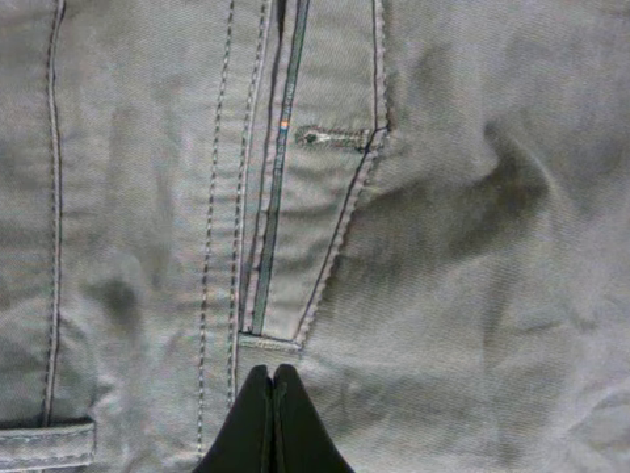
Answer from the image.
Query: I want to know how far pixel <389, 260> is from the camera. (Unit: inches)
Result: About 5.4 inches.
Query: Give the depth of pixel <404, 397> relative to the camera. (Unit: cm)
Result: About 14.3 centimetres.
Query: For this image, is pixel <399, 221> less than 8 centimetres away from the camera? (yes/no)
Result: No.
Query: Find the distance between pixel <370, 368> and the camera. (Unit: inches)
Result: About 5.4 inches.
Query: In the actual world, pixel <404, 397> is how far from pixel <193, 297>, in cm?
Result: About 7.7 centimetres.
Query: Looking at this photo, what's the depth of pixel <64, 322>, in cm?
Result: About 11.7 centimetres.
